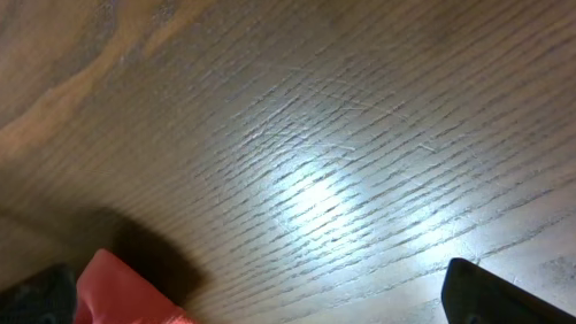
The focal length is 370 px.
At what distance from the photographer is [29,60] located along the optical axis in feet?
0.526

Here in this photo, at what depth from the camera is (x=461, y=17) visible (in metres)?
0.138

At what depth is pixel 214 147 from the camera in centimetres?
17.1

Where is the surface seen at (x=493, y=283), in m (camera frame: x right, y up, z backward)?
(0.043, -0.025, -0.082)

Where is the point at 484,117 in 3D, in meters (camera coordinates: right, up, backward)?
(0.077, 0.018, -0.153)

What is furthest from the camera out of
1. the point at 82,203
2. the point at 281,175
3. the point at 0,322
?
the point at 82,203

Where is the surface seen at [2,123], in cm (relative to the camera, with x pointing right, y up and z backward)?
(-14.5, 2.0, -17.7)

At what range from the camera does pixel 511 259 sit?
0.594 ft

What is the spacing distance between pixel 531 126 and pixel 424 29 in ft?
0.190

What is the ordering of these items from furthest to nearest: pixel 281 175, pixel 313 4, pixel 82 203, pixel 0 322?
pixel 82 203 → pixel 281 175 → pixel 313 4 → pixel 0 322

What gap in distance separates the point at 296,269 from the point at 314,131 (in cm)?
7.8

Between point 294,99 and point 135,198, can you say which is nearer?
point 294,99

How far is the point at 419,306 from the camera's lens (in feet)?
0.655

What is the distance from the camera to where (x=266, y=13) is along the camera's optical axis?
0.469 ft

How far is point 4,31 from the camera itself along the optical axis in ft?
0.510

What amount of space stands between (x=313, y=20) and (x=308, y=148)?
0.054 meters

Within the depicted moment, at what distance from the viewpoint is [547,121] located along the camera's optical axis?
0.151 metres

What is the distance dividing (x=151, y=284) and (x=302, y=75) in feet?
0.445

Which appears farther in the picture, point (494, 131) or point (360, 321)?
point (360, 321)

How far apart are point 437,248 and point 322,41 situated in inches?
4.36

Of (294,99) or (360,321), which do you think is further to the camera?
(360,321)

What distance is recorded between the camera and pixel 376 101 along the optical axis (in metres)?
0.154

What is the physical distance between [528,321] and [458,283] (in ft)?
0.072
